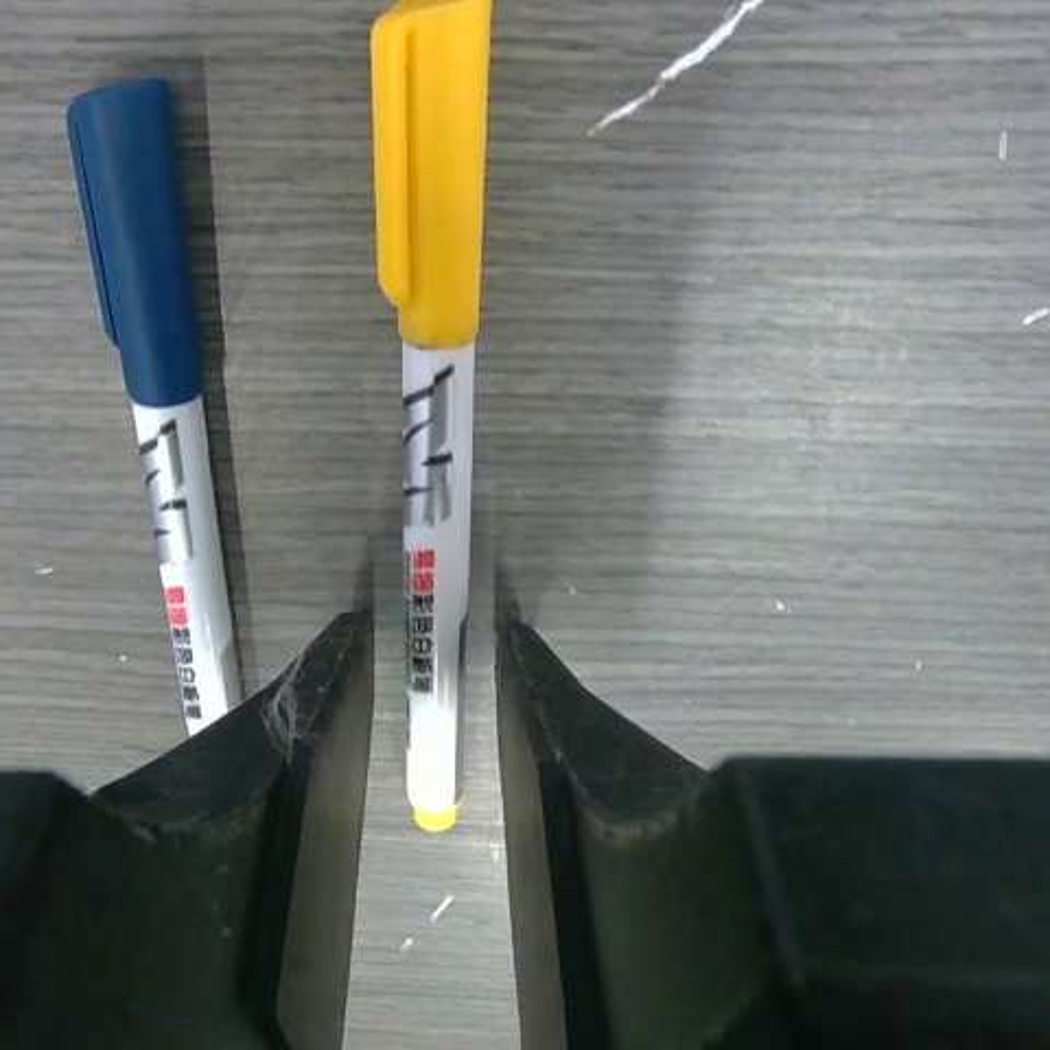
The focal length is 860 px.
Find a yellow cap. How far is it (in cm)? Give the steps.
Location: (429, 49)
Edges: (375, 173), (484, 173)
Apparent span = 484 − 375 = 109 px
Actual span ≈ 1.3 cm
Distance from the camera = focal length × actual span / apparent span = 860 × 1.3 / 109 = 10.3 cm
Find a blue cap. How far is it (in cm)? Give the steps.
Location: (123, 121)
Edges: (116, 85), (153, 404)
Apparent span = √((153 − 116)² + (404 − 85)²) = 321 px
Actual span ≈ 4.0 cm
Distance from the camera = focal length × actual span / apparent span = 860 × 4.0 / 321 = 10.7 cm
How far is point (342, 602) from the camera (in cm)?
15.1
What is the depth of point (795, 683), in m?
0.155
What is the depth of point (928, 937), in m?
0.035
